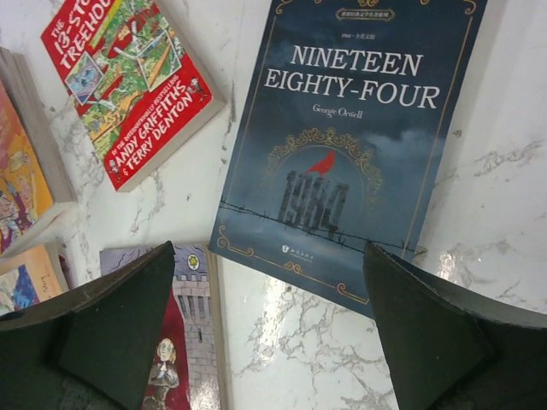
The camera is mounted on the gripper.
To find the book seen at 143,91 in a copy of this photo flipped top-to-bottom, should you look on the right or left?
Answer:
left
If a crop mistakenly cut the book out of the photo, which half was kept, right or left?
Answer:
right
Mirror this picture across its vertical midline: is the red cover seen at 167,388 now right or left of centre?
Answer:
right
